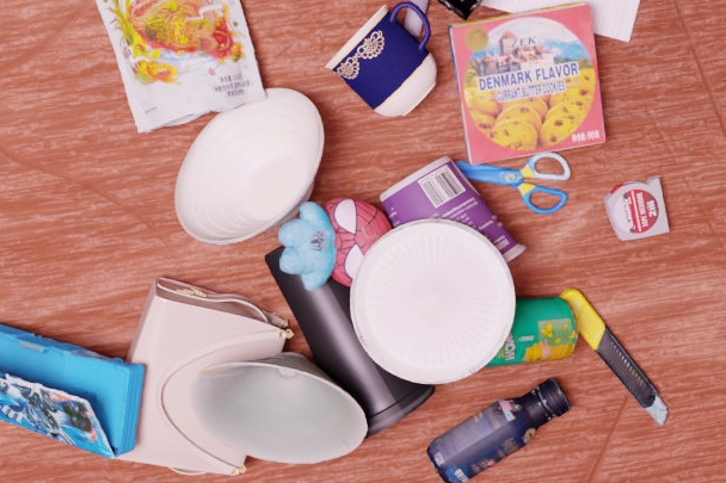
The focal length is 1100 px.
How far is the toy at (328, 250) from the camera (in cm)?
106.4
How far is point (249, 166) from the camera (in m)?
1.063
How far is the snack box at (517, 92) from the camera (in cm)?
111.7
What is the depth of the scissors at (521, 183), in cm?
115.4
